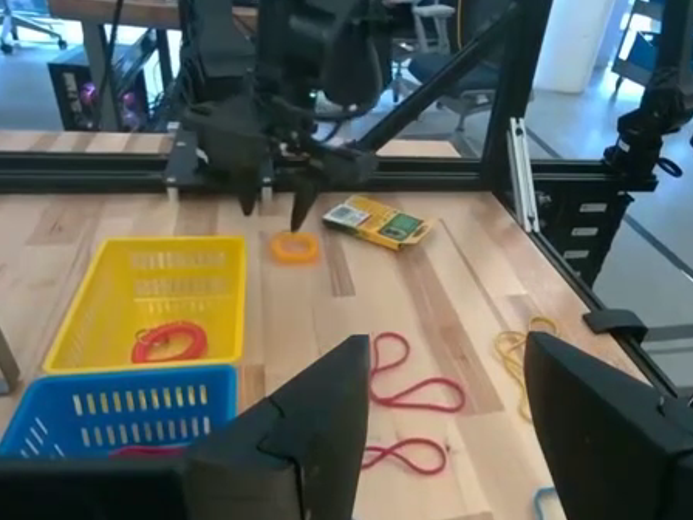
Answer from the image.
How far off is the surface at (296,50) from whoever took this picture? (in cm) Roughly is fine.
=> 38 centimetres
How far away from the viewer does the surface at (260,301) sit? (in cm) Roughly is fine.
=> 47 centimetres
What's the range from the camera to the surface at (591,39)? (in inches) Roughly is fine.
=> 143 inches
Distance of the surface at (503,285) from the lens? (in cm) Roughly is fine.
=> 51 centimetres
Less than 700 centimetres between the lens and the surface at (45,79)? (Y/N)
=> Y
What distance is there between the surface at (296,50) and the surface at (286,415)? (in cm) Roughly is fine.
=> 36 centimetres
